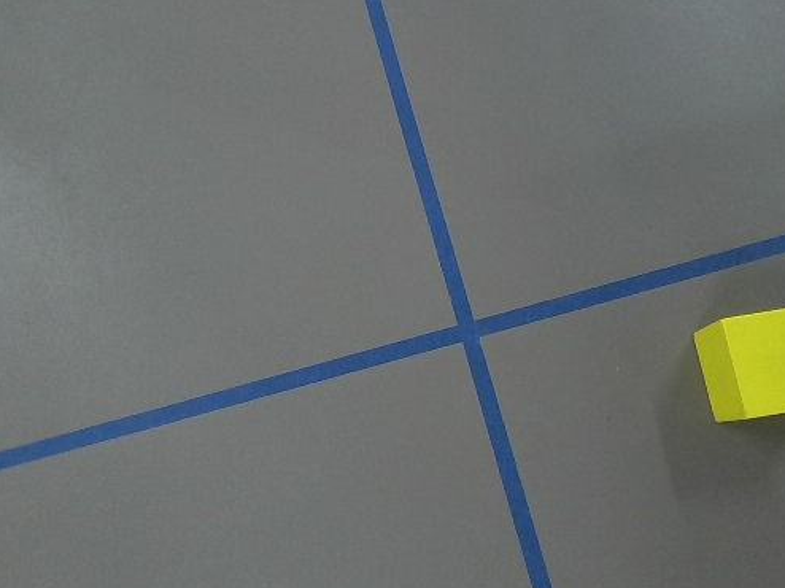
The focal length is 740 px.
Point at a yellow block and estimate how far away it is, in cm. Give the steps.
Location: (766, 359)
Endpoints: (759, 314), (776, 414)
Apparent size = √((776 − 759)² + (414 − 314)²) = 101 px
True size ≈ 5.0 cm
Depth = focal length × true size / apparent size = 740 × 5.0 / 101 = 36.6 cm
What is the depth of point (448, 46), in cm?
47.3
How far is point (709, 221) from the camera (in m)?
0.439
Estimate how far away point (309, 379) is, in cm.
42.6
